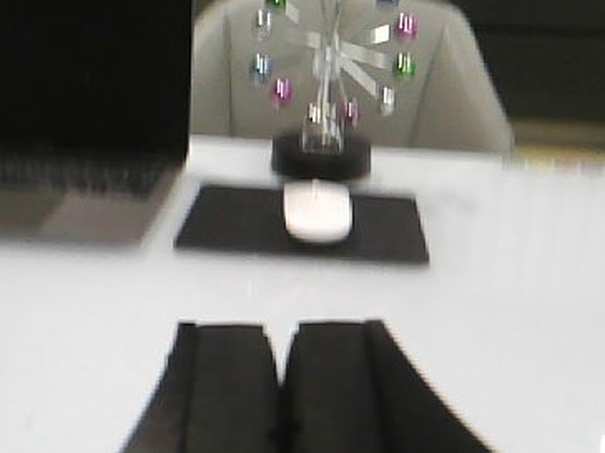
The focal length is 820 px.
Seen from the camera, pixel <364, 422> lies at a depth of 9.5 centimetres.
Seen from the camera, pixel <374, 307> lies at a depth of 59.2 centimetres.
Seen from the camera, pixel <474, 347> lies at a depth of 55.4 centimetres.
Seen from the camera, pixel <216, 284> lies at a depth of 61.3 centimetres.
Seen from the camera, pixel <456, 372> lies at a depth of 52.6 centimetres.
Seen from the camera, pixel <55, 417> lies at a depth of 46.0 centimetres.
